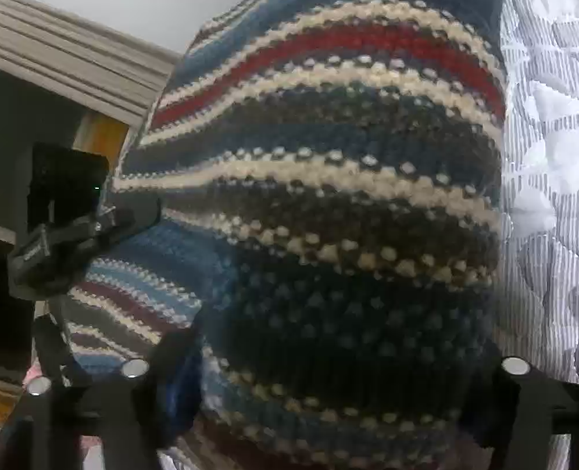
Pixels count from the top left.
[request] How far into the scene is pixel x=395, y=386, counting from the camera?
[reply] It's about 70 mm away.
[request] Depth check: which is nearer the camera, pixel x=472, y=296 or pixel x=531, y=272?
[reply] Pixel x=472, y=296, I think.
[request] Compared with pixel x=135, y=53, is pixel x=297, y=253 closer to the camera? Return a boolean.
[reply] True
